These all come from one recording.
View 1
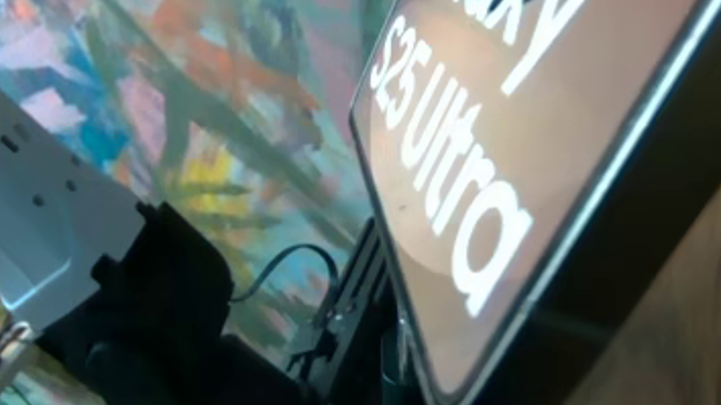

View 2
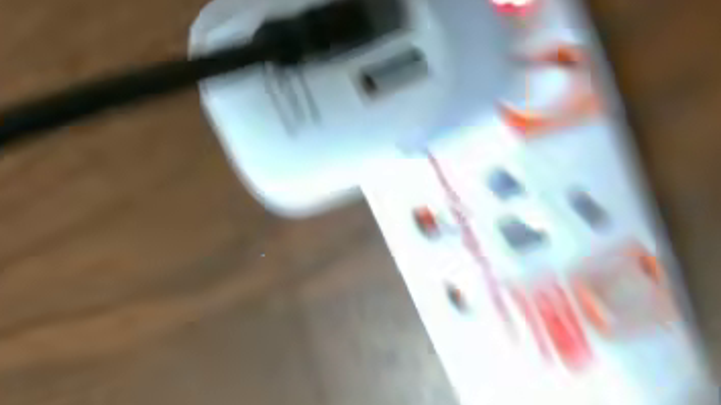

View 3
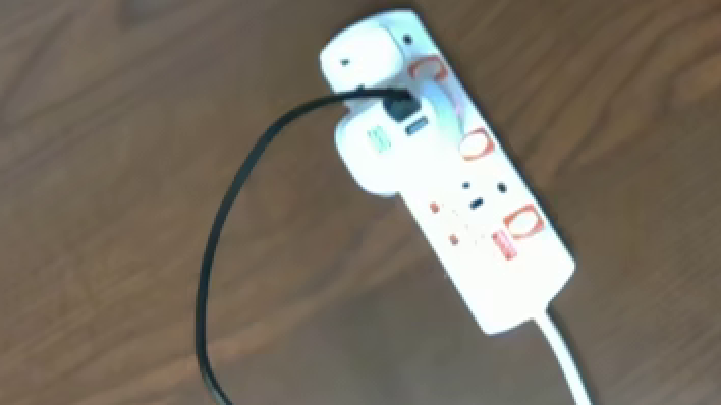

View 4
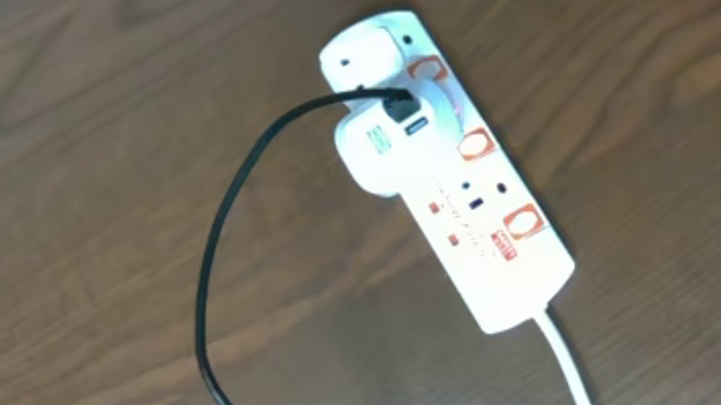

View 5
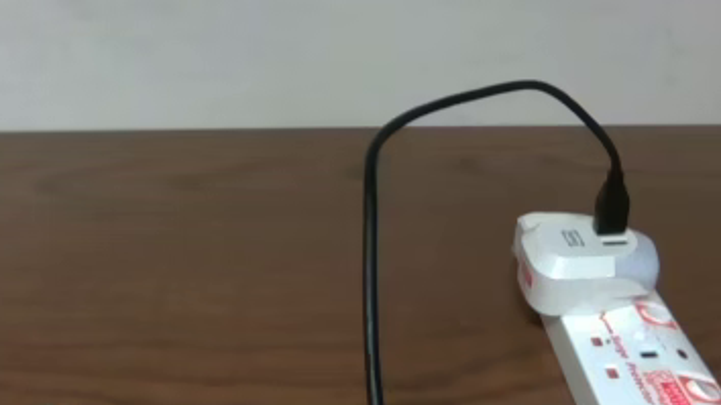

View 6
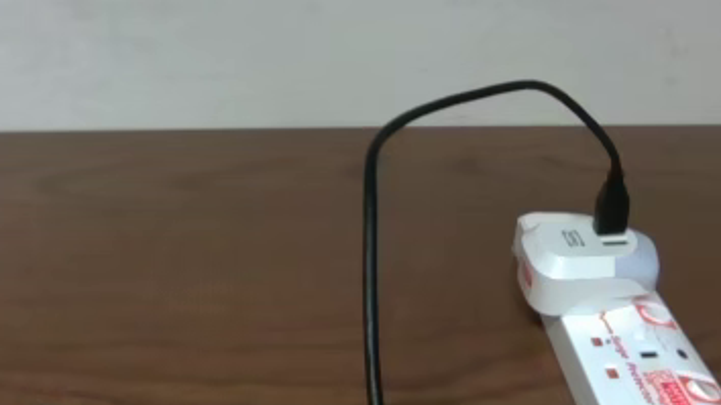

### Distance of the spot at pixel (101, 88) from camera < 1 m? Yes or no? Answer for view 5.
Yes.

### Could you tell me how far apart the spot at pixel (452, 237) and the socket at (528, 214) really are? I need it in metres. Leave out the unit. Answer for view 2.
0.021

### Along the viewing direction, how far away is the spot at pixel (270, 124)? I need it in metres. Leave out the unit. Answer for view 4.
0.451

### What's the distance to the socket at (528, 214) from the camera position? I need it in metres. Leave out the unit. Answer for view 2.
0.169

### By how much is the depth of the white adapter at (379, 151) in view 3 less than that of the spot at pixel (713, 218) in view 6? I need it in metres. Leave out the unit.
0.103

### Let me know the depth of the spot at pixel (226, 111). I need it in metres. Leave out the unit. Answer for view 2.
0.147

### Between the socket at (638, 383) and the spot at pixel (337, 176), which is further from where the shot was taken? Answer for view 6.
spot at pixel (337, 176)

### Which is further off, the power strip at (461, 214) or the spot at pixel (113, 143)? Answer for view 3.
spot at pixel (113, 143)

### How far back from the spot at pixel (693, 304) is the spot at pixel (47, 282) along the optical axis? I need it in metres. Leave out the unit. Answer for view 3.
0.102

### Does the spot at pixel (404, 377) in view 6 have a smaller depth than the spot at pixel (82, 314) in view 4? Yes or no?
Yes.

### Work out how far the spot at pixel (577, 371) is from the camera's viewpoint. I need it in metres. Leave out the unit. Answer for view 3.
0.381

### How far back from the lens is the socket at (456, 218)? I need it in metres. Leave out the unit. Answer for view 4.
0.388

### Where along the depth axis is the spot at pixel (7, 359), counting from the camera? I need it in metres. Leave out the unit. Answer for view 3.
0.477

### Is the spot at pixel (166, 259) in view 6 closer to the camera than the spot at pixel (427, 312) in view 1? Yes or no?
No.

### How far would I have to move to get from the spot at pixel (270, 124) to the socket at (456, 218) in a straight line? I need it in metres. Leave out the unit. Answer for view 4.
0.147

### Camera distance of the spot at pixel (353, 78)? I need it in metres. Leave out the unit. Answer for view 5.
0.605

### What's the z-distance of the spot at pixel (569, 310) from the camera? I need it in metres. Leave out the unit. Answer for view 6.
0.339

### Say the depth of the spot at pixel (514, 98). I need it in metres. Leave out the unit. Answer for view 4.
0.417

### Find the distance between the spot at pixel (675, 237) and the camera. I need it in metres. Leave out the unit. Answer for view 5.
0.452

